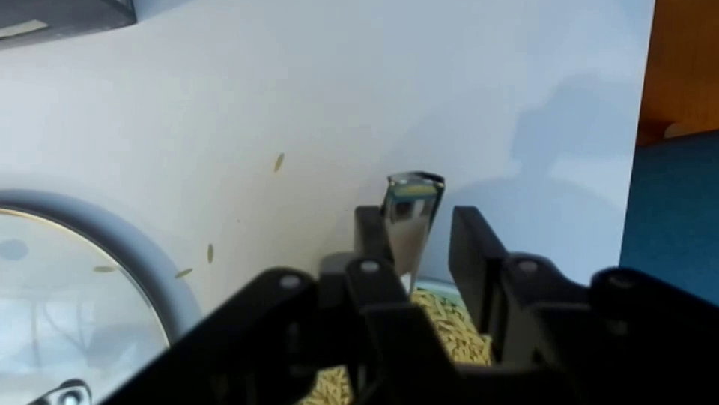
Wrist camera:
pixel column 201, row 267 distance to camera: 25 centimetres
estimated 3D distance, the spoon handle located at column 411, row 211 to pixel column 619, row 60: 17 centimetres
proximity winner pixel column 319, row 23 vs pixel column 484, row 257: pixel column 484, row 257
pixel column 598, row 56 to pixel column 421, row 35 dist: 8 centimetres
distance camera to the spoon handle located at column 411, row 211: 15 centimetres
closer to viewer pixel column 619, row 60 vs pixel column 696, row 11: pixel column 619, row 60
